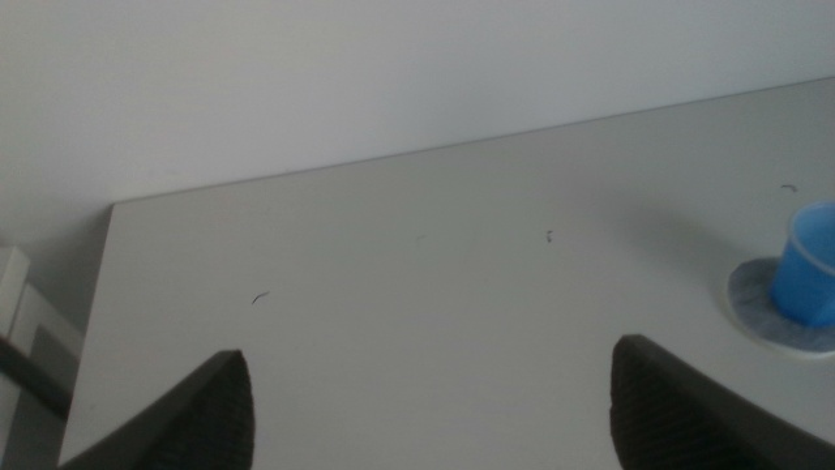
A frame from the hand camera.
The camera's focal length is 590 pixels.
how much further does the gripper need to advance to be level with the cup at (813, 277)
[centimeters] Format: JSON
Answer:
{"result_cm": 26.8}
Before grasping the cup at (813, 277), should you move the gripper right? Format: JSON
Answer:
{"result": true}
